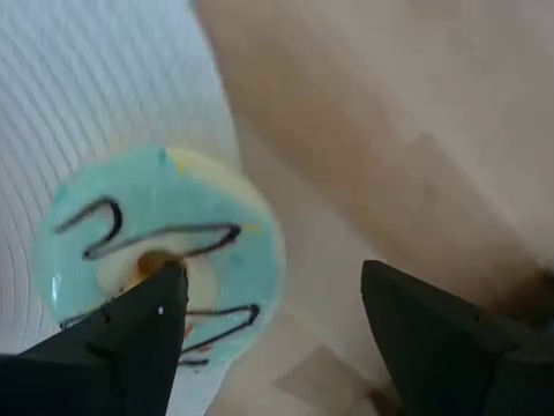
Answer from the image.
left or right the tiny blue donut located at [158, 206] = left
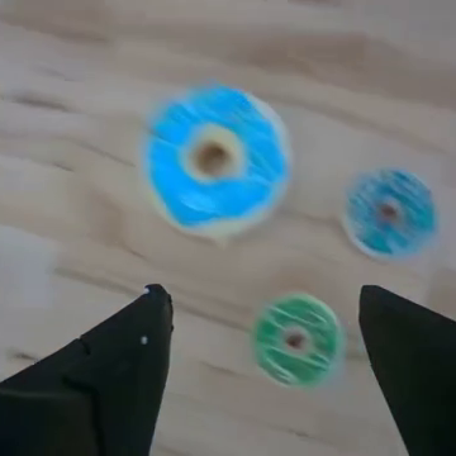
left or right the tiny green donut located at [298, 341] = right
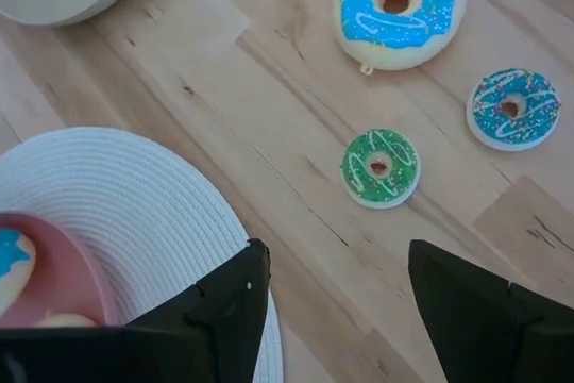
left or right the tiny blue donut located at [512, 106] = right
